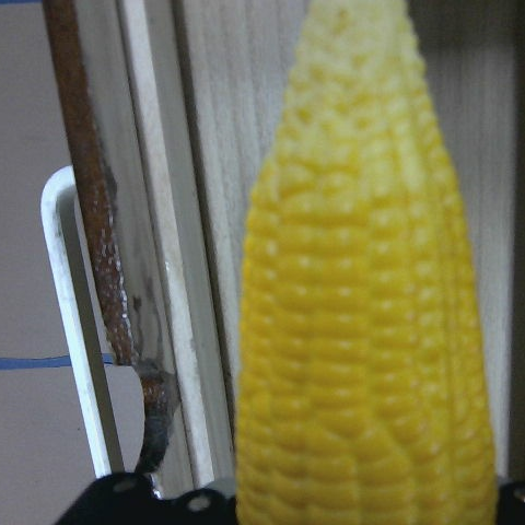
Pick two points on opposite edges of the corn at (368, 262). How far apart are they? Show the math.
Physical size ≈ 5.0 cm
Edge pixels: (244, 262), (470, 262)
Size in pixels = 470 - 244 = 226 px
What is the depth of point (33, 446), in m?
0.379
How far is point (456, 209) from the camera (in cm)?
11.0
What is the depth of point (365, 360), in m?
0.099
